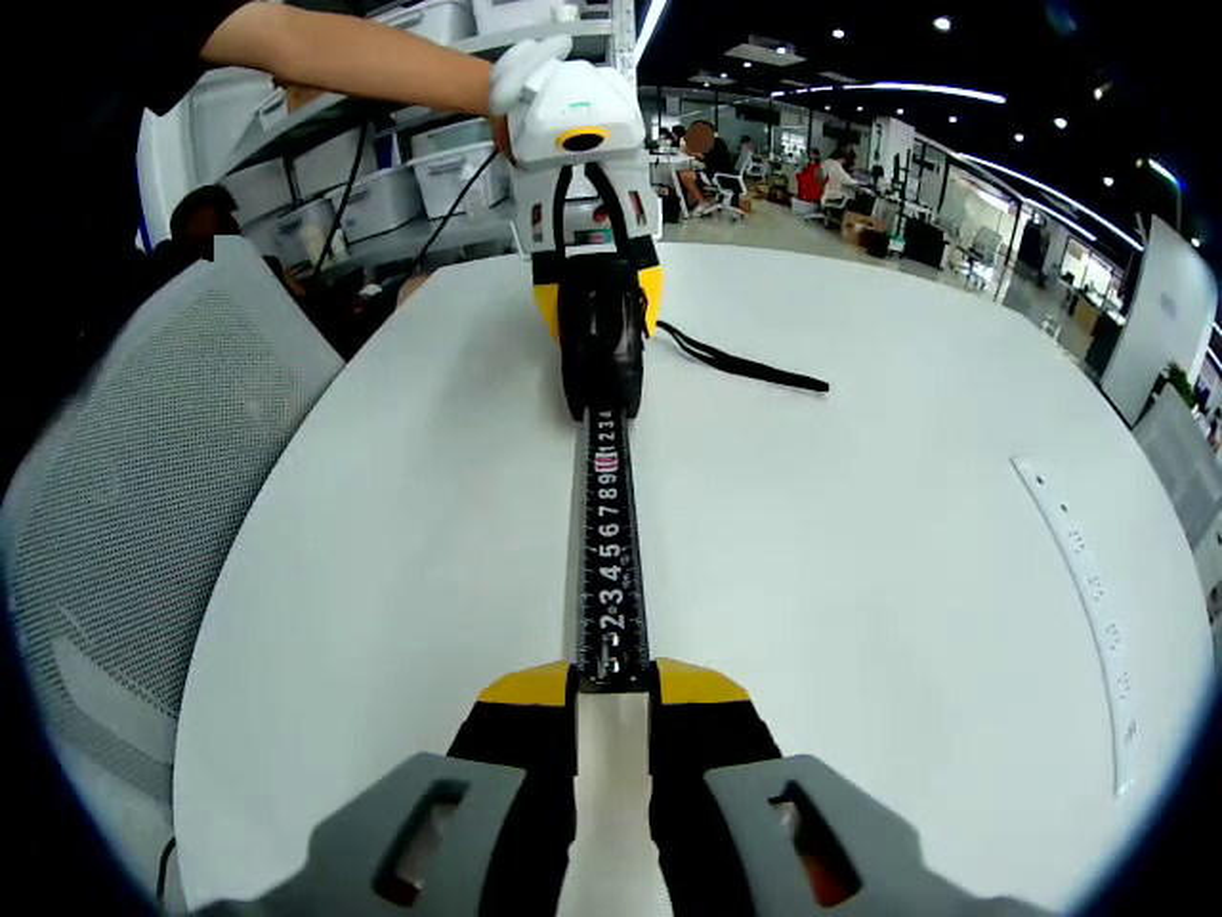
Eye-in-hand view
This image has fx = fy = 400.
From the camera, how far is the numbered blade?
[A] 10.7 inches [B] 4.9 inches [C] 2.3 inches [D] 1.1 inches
[B] 4.9 inches
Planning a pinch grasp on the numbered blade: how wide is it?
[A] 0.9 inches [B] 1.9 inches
[A] 0.9 inches
